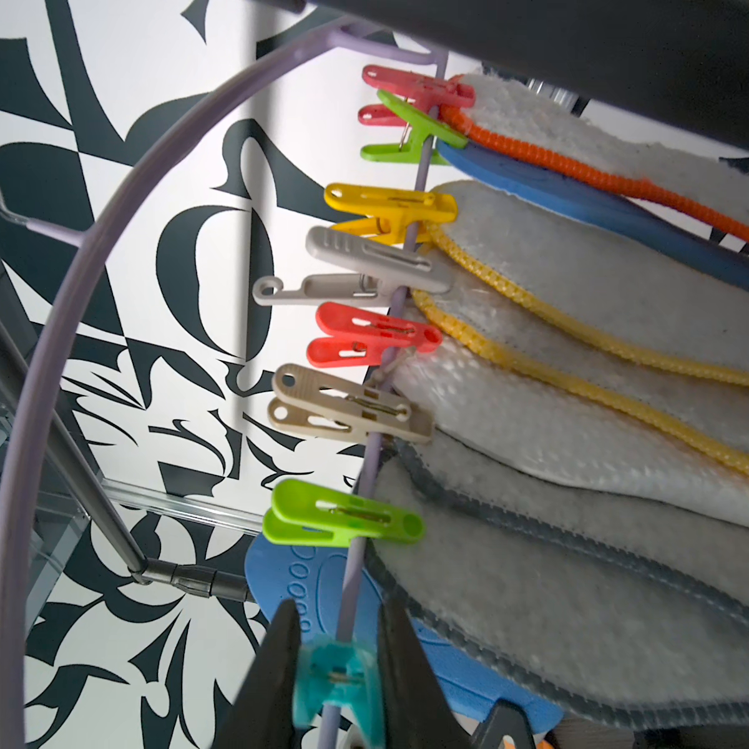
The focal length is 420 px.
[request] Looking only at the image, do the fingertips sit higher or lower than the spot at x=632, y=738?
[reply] higher
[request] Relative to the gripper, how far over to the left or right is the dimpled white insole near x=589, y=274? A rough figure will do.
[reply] right 10 cm
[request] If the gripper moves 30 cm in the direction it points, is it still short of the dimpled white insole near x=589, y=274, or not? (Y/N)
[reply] N
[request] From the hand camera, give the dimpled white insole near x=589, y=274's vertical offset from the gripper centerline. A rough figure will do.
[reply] up 5 cm
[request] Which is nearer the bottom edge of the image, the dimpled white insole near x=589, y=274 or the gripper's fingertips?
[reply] the gripper's fingertips
